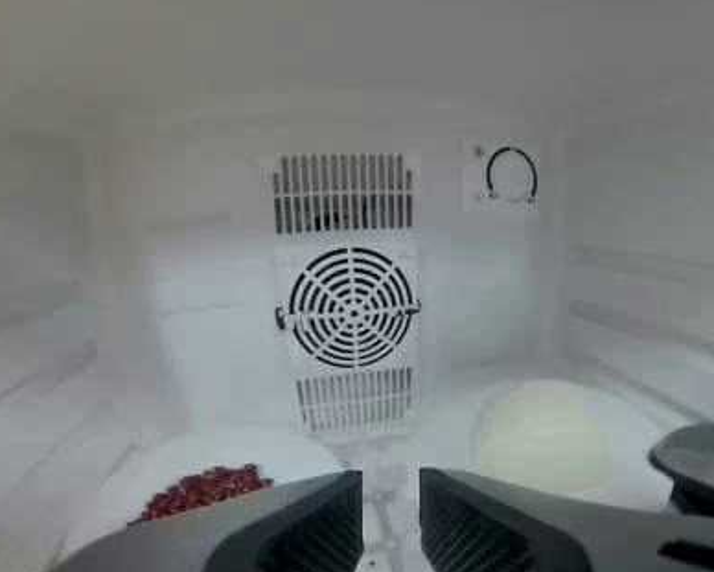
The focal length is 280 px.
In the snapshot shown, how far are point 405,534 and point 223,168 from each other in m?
0.223

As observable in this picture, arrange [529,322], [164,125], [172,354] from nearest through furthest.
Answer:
[164,125] → [172,354] → [529,322]

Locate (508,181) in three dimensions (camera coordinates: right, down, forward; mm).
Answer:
(105, -78, 181)

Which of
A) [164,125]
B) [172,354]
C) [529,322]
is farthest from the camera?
[529,322]

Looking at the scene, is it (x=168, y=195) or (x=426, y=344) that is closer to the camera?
(x=168, y=195)

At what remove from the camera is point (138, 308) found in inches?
6.40

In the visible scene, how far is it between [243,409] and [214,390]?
2.5 cm

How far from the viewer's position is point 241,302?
17.3cm

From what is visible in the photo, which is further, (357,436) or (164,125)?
(357,436)

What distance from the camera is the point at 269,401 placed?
0.187 m

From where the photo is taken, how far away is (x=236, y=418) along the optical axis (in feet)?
0.609

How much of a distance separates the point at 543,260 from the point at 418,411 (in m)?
0.157

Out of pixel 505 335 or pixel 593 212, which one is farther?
pixel 505 335

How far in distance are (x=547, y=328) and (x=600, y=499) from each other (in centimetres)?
13.7

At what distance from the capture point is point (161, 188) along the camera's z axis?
6.08 inches

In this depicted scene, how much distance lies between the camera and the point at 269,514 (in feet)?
0.206

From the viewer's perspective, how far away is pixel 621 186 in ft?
0.442

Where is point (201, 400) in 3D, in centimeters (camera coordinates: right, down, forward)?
(-11.4, 7.8, 17.9)

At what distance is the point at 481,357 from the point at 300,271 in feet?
0.494

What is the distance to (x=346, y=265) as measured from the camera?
177mm

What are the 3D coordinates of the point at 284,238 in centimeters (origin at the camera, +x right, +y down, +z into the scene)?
(-4.4, -2.9, 17.0)

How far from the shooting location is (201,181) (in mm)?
158

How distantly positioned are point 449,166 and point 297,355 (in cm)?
16.1
